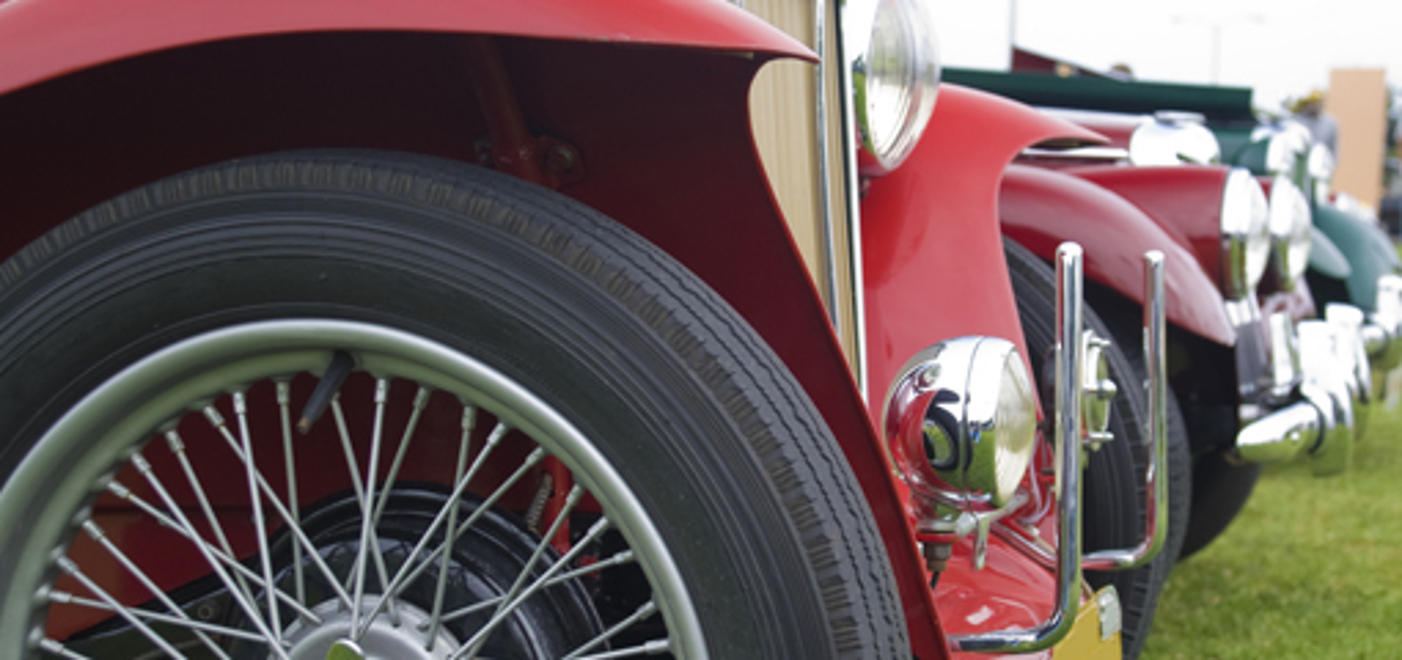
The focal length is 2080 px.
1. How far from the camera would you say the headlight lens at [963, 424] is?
about 174 centimeters
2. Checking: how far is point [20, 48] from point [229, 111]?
about 18 centimeters
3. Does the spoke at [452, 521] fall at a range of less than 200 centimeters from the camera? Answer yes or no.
yes
